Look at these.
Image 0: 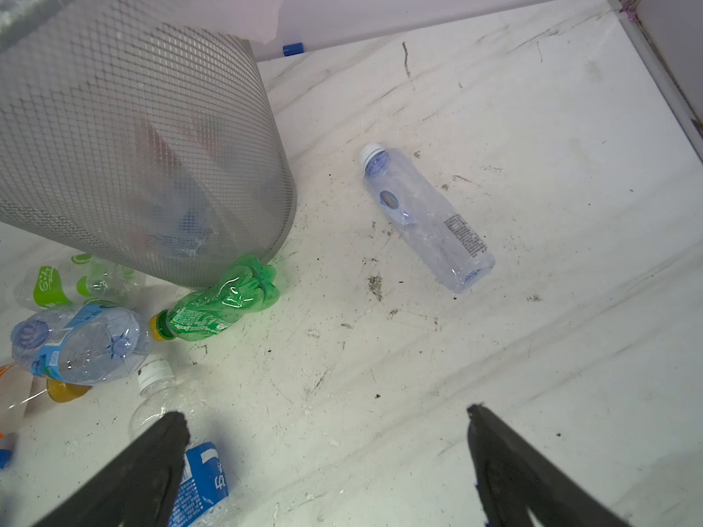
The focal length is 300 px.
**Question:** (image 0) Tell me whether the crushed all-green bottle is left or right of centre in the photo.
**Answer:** left

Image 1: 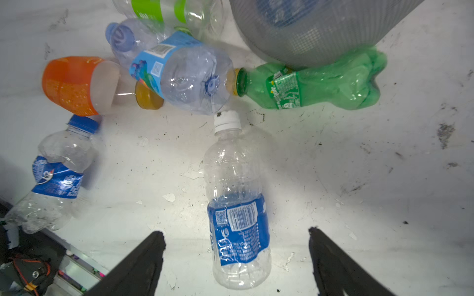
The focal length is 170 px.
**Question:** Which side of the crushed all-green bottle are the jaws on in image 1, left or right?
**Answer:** left

